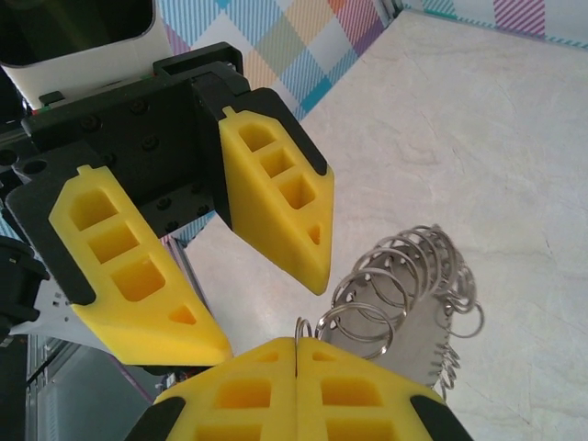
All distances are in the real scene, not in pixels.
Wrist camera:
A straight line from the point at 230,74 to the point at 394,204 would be 48 centimetres long.
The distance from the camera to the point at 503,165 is 50 centimetres.
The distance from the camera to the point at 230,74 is 13 centimetres.
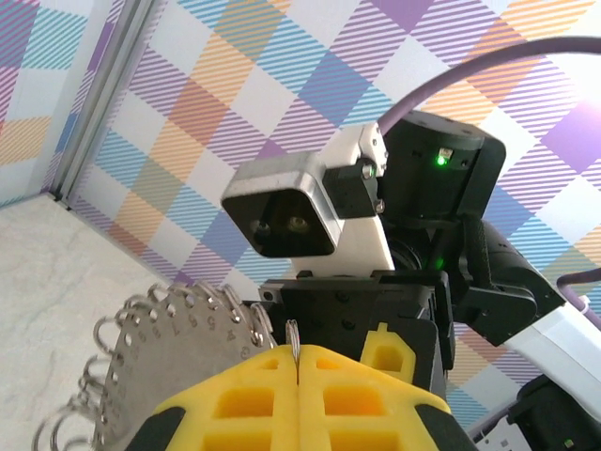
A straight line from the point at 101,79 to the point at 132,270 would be 35 centimetres long.
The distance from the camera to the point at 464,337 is 72 centimetres.
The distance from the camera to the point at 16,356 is 47 centimetres.
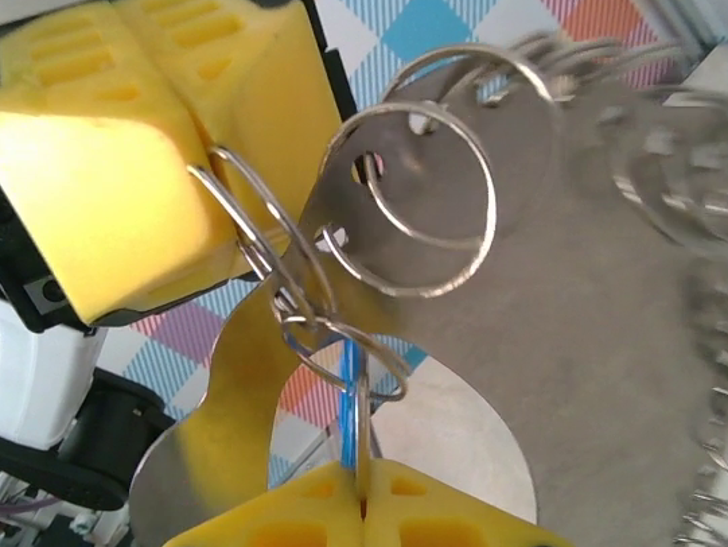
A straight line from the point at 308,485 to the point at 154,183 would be 5 centimetres long.
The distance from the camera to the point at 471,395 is 68 centimetres.
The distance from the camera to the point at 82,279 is 7 centimetres.
